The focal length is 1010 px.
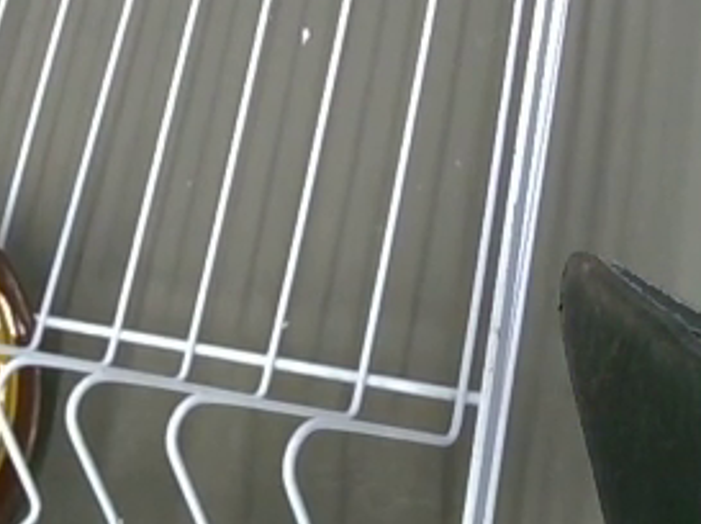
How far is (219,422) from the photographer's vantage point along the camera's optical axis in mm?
347

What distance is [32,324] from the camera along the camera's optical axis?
0.354 m

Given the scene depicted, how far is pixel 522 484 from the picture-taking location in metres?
0.312

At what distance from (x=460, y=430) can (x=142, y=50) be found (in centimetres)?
19.1

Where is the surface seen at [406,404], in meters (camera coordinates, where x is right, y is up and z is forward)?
(0.017, -0.044, 0.328)

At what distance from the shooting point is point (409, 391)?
327mm

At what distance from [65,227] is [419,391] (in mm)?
152

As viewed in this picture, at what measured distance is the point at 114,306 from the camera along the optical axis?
0.370 m

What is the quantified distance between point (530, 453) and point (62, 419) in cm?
16.5

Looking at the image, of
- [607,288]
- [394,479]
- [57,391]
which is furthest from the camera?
[57,391]

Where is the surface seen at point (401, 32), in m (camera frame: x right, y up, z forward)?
(0.018, 0.082, 0.355)

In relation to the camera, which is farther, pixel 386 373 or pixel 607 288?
pixel 386 373

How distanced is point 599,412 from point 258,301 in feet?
0.733

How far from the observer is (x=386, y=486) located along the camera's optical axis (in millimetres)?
325

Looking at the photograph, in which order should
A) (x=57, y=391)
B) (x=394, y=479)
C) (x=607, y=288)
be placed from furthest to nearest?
(x=57, y=391) > (x=394, y=479) > (x=607, y=288)

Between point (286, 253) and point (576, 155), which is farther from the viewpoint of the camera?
point (286, 253)

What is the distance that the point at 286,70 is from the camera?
36.7 cm

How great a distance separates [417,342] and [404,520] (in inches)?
2.13

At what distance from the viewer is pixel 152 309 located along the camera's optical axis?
364 mm

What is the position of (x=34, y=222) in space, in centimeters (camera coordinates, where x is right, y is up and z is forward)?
(-12.4, 1.6, 39.0)

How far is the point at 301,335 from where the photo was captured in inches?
13.56

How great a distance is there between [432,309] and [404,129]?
6.3cm

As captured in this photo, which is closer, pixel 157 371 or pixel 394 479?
pixel 394 479
